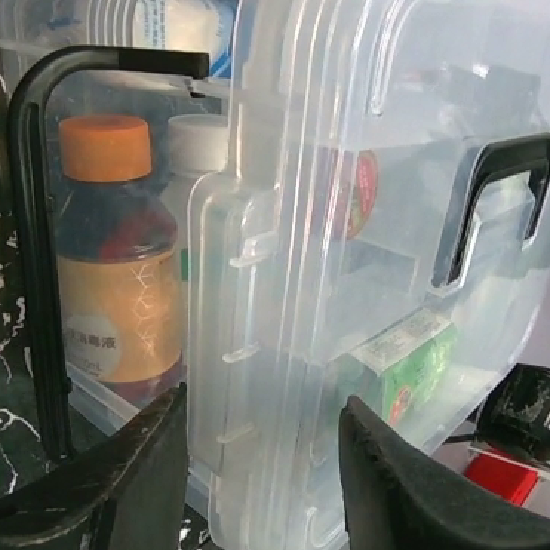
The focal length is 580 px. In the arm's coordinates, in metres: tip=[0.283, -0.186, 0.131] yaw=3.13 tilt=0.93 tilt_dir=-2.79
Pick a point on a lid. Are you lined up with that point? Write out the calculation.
Lid: at (104, 148)
Going straight down, the gripper lands at: (122, 325)
Error right in the picture ≈ 0.010 m, ignoring height (the point only appears left of the landing spot because of the viewpoint)
Error up in the picture ≈ 0.050 m
Picture right, in the arm's axes = (cos(yaw), sin(yaw)) = (cos(3.13), sin(3.13)) = (-1.000, 0.012)
Picture up, in the arm's axes = (-sin(yaw), cos(yaw)) = (-0.012, -1.000)
Move = error right × picture right + error up × picture up = 0.010 × (-1.000, 0.012) + 0.050 × (-0.012, -1.000) = (-0.011, -0.050) m
New position = tip + move = (0.283, -0.186) + (-0.011, -0.050) = (0.272, -0.236) m
Distance to move = √((-0.011)² + (-0.050)²) = 0.051 m
Lined up (within 0.02 m)? 0.051 ≥ 0.02, so no
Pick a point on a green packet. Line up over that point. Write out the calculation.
Green packet: at (396, 368)
Going straight down, the gripper lands at: (122, 325)
Error right in the picture ≈ 0.047 m
Error up in the picture ≈ -0.011 m
Picture right, in the arm's axes = (cos(yaw), sin(yaw)) = (cos(3.13), sin(3.13)) = (-1.000, 0.012)
Picture up, in the arm's axes = (-sin(yaw), cos(yaw)) = (-0.012, -1.000)
Move = error right × picture right + error up × picture up = 0.047 × (-1.000, 0.012) + (-0.011) × (-0.012, -1.000) = (-0.047, 0.012) m
New position = tip + move = (0.283, -0.186) + (-0.047, 0.012) = (0.236, -0.174) m
Distance to move = √((-0.047)² + 0.012²) = 0.049 m
Already lined up (within 0.02 m)? 0.049 ≥ 0.02, so no
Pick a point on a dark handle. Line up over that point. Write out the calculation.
Dark handle: at (31, 97)
Going straight down, the gripper lands at: (122, 325)
Error right in the picture ≈ -0.011 m
Error up in the picture ≈ 0.068 m
Picture right, in the arm's axes = (cos(yaw), sin(yaw)) = (cos(3.13), sin(3.13)) = (-1.000, 0.012)
Picture up, in the arm's axes = (-sin(yaw), cos(yaw)) = (-0.012, -1.000)
Move = error right × picture right + error up × picture up = -0.011 × (-1.000, 0.012) + 0.068 × (-0.012, -1.000) = (0.010, -0.068) m
New position = tip + move = (0.283, -0.186) + (0.010, -0.068) = (0.293, -0.254) m
Distance to move = √(0.010² + (-0.068)²) = 0.069 m
Already lined up (within 0.02 m)? 0.069 ≥ 0.02, so no
